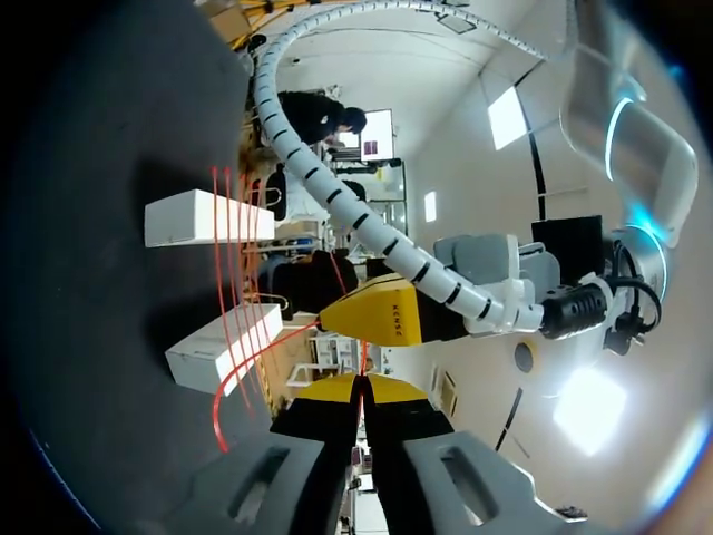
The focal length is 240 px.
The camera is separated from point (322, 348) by 4.71 m.
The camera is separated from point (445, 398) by 3.79 m.
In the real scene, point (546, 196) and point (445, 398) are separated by 3.82 m, point to point.
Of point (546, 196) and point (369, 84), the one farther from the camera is point (369, 84).
